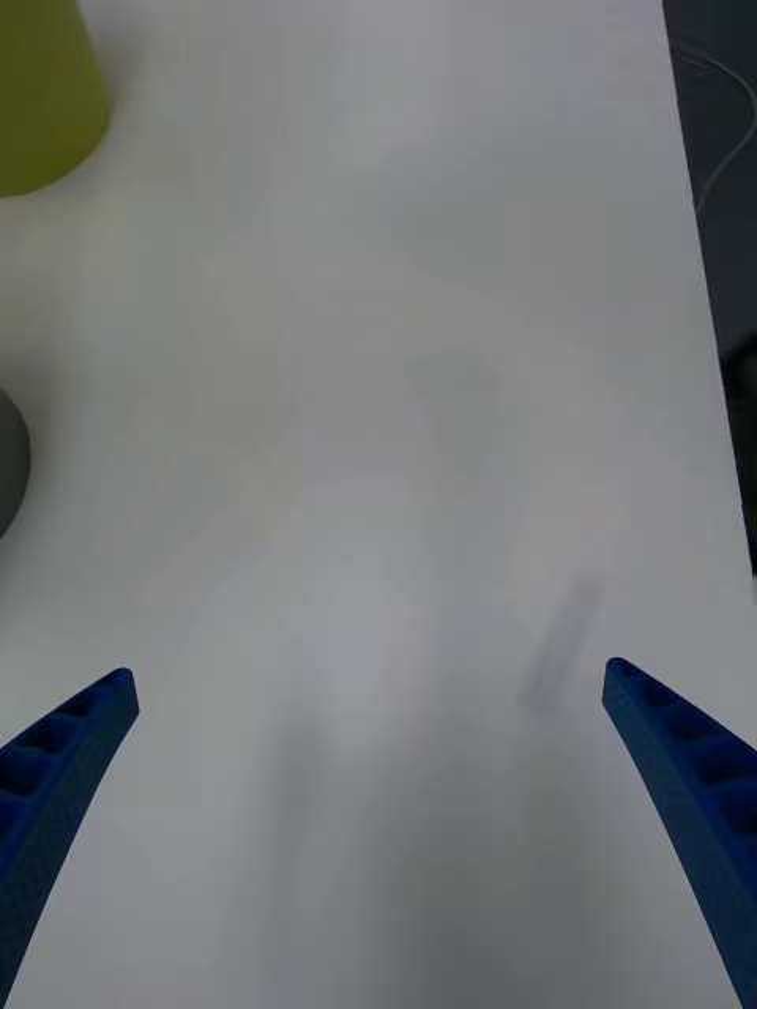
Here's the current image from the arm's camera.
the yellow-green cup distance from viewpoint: 419 millimetres.
